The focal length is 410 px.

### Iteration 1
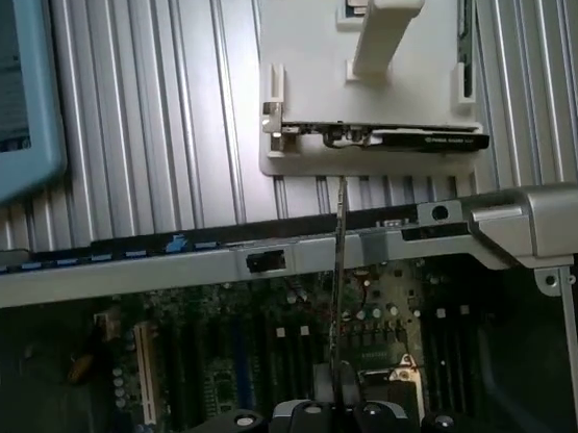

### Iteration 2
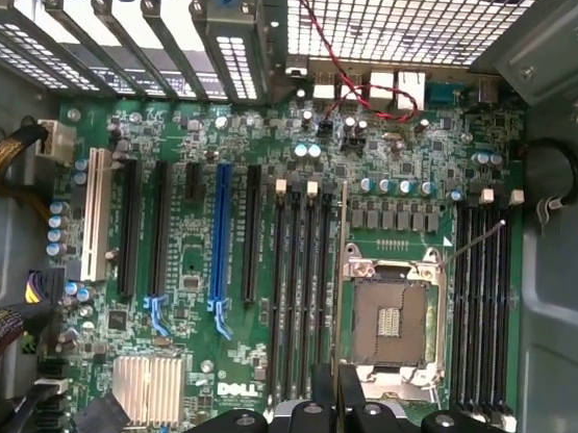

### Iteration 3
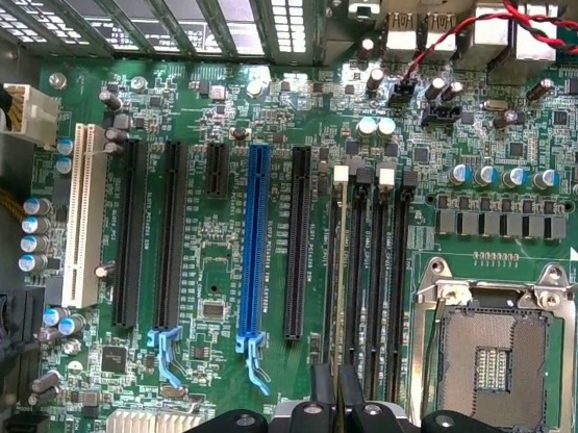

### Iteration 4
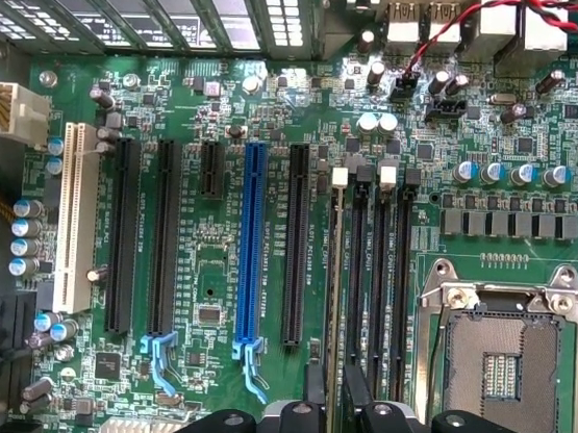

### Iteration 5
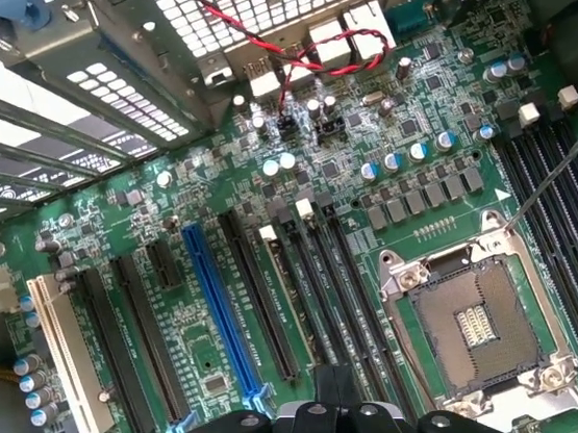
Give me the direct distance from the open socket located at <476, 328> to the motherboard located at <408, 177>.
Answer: 8.4 centimeters
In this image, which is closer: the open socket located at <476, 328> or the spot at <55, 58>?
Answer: the spot at <55, 58>
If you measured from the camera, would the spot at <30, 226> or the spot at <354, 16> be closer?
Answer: the spot at <354, 16>
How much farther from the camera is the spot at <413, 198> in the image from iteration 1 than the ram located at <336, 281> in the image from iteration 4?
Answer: 19.7 centimeters
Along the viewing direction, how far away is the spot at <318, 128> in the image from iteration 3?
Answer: 20.3 centimeters
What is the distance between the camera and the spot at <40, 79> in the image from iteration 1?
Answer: 36.1 centimeters
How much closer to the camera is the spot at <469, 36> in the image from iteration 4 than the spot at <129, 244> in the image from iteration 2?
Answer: 9.9 centimeters
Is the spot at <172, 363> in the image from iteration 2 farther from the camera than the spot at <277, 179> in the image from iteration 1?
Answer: no
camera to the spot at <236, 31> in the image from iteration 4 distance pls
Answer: 17.9 centimeters
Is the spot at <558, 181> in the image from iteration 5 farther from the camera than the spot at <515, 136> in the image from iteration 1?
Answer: no
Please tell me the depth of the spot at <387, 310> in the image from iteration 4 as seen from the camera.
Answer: 18.6 centimeters
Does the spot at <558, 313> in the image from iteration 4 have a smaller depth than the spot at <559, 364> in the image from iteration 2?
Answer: yes
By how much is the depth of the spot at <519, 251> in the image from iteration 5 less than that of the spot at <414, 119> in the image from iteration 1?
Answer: 17.1 centimeters
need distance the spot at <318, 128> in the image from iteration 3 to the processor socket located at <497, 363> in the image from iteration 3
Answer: 14.2 centimeters
